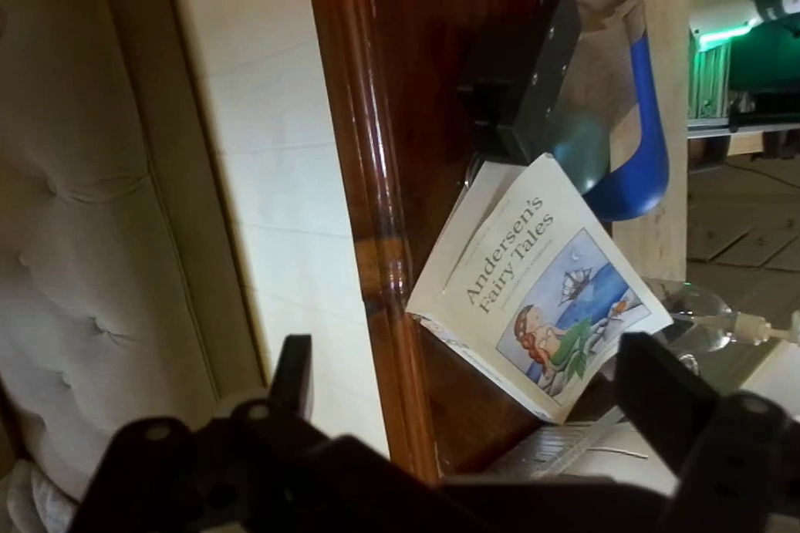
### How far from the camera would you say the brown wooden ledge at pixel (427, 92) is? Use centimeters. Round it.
Approx. 34 cm.

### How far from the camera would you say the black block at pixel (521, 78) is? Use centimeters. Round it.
Approx. 32 cm.

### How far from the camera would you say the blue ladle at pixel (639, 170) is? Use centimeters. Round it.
Approx. 43 cm.

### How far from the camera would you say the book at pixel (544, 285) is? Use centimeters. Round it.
Approx. 39 cm.

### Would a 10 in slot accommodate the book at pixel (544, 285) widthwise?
Yes.

